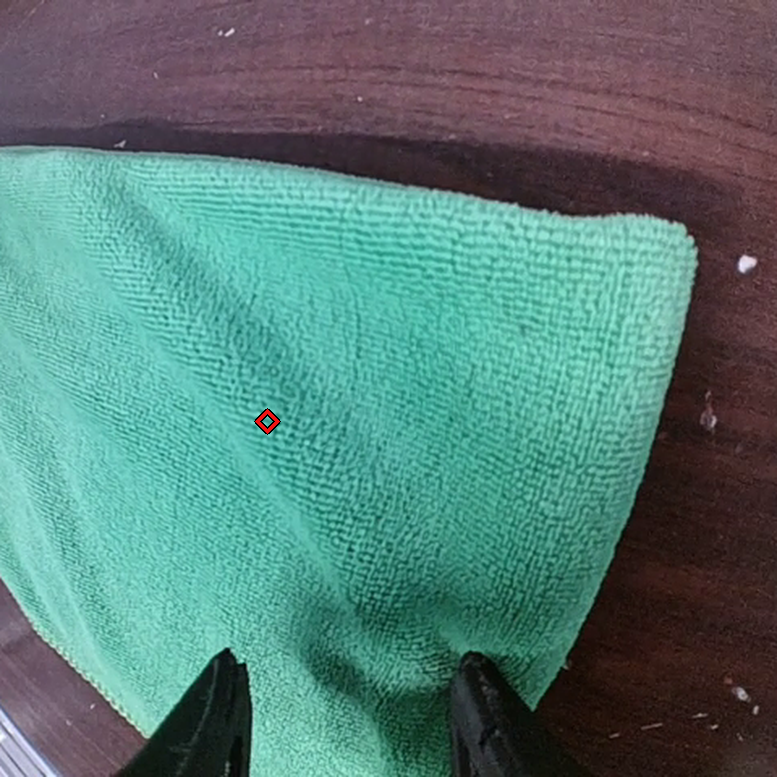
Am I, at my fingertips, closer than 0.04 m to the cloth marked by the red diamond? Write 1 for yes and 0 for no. 0
